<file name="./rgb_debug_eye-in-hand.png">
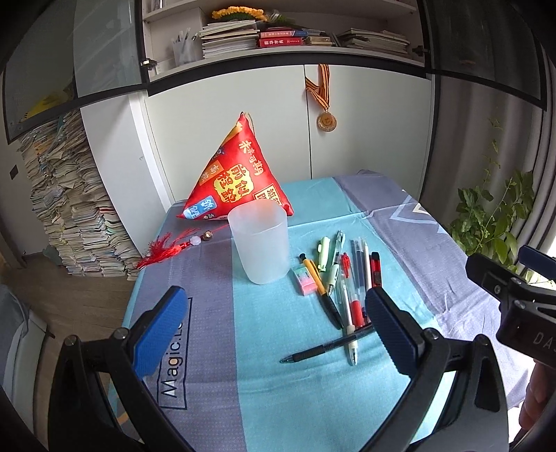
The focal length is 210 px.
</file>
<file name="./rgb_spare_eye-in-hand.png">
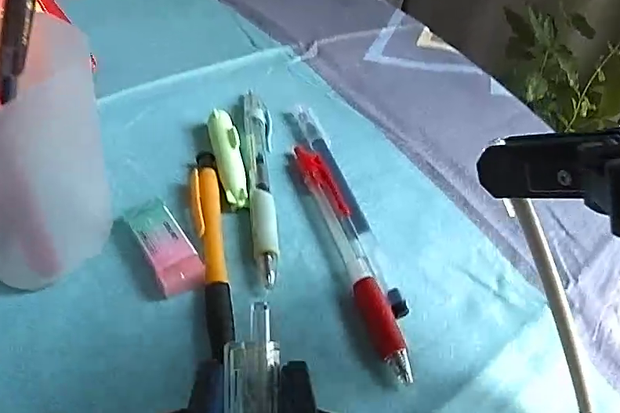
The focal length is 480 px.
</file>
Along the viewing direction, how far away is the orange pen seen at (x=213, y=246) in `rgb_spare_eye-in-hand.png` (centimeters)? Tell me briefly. Maybe 20.9 cm.
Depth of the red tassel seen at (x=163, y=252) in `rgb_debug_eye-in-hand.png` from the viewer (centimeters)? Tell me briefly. About 35.1 cm.
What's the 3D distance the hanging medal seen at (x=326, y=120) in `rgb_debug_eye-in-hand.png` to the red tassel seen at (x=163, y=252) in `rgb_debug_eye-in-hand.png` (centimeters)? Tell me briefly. About 59.3 cm, straight-line.
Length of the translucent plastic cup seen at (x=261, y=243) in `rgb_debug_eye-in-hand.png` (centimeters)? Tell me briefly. That's around 11.5 cm.
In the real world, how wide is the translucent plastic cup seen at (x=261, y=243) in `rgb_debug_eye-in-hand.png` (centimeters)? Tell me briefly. My estimate is 6.6 cm.
